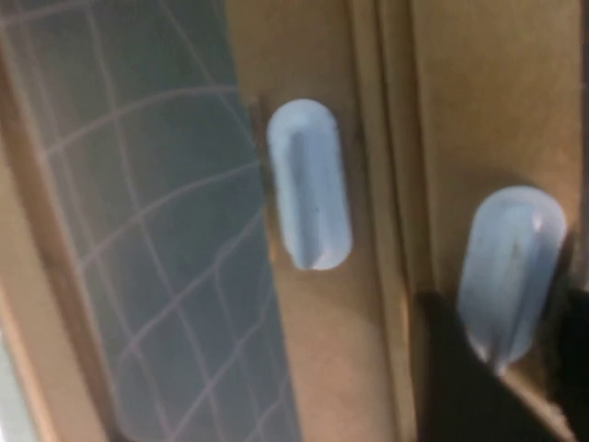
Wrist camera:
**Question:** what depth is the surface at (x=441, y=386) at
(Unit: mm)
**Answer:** 78

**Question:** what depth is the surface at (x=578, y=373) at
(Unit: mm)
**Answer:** 106

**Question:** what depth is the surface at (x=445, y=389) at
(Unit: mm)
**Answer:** 77

